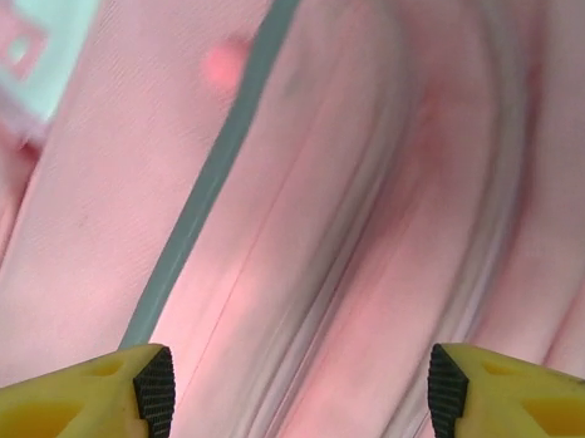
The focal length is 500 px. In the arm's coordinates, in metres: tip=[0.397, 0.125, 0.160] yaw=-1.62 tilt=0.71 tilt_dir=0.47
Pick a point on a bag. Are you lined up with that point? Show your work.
Bag: pixel (305, 129)
Going straight down, the gripper lands at: (386, 324)
Offset right in the image ≈ -0.018 m
Offset up in the image ≈ 0.059 m
Image right, in the arm's axes = (cos(yaw), sin(yaw)) = (cos(-1.62), sin(-1.62)) = (-0.049, -0.999)
Image up, in the arm's axes = (-sin(yaw), cos(yaw)) = (0.999, -0.049)
Move = offset right · image right + offset up · image up = -0.018 · (-0.049, -0.999) + 0.059 · (0.999, -0.049) = (0.060, 0.015) m
Target = tip + move = (0.397, 0.125) + (0.060, 0.015) = (0.457, 0.140) m
Length of the move = √(0.060² + 0.015²) = 0.062 m
Lined up (within 0.02 m)? 0.062 ≥ 0.02, so no
